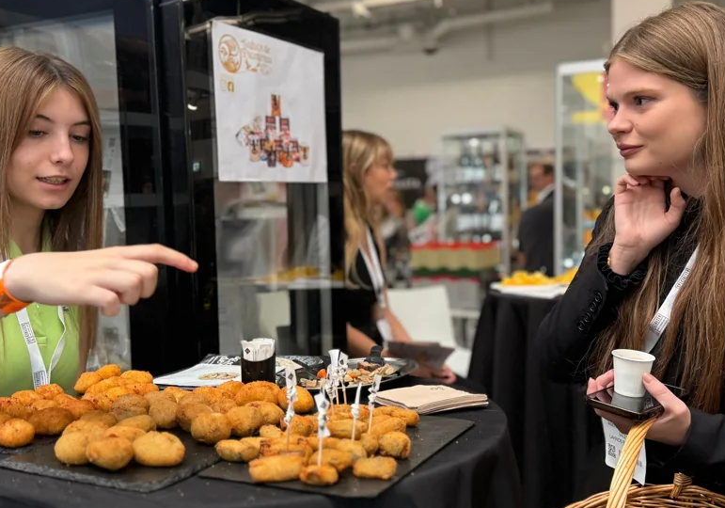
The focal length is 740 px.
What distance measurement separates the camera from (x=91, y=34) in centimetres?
219

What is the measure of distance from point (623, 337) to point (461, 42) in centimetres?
1129

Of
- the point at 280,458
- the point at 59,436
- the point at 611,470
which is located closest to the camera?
the point at 280,458

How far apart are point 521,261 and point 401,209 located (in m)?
3.22

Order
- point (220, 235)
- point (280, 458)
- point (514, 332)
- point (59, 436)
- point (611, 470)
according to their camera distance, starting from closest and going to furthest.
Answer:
point (280, 458), point (59, 436), point (611, 470), point (220, 235), point (514, 332)

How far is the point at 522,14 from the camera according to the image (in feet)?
35.0

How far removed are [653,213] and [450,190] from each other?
882cm

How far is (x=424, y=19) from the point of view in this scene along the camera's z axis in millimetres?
11859

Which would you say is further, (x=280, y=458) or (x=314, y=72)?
(x=314, y=72)

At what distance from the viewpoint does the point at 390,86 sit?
42.8 ft

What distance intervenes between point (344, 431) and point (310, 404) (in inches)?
8.7

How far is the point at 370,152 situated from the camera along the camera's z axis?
11.8 feet

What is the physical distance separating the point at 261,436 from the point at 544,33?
449 inches

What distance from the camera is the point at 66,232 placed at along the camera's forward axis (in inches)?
76.6

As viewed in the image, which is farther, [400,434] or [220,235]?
[220,235]

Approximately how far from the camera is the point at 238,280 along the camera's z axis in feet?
8.26

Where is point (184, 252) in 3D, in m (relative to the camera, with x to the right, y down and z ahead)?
(-0.51, -0.01, 2.15)

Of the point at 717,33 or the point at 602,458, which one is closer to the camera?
the point at 717,33

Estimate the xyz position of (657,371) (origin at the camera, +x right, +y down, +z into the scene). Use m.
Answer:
(0.61, 0.24, 1.54)

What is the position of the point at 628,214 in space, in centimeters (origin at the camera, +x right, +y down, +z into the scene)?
(59, -9, 165)

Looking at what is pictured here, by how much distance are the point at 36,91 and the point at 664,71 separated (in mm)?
1366

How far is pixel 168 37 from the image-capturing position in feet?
6.73

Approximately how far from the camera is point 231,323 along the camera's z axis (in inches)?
97.7
